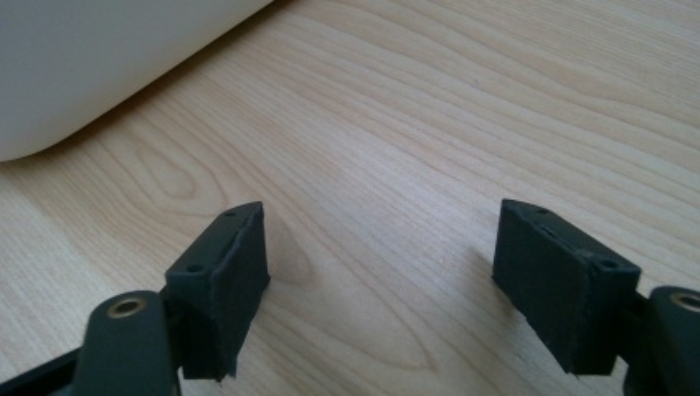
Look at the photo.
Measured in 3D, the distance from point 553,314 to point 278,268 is 7.4cm.
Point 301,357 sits 9.7cm from the camera.
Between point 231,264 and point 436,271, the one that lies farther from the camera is point 436,271.
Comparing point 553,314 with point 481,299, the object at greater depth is point 481,299.
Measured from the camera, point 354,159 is 13.0cm away.
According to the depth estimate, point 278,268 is 11.0cm from the camera.
